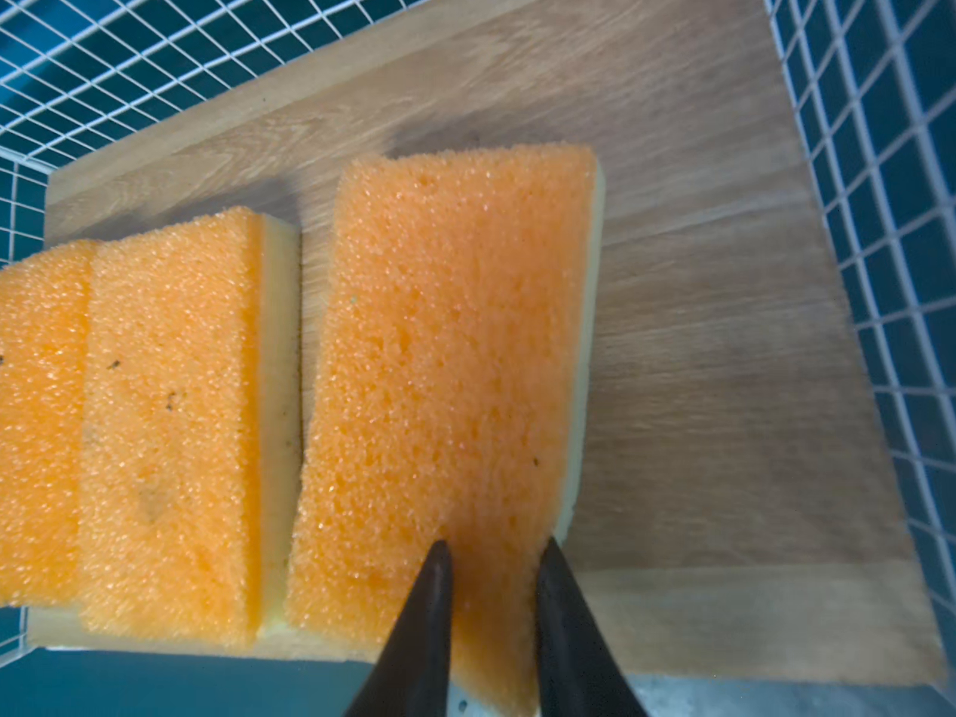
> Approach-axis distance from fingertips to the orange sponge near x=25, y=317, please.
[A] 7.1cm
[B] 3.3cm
A
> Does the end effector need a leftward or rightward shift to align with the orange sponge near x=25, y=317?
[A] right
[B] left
B
